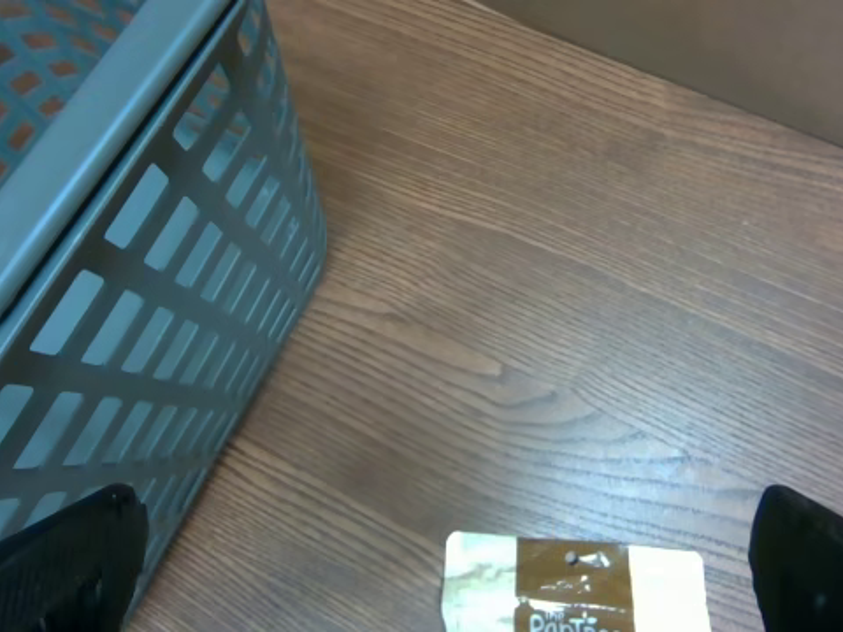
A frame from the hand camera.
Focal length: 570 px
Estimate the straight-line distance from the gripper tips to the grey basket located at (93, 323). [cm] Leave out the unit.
12.7

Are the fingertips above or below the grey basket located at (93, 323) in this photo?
below

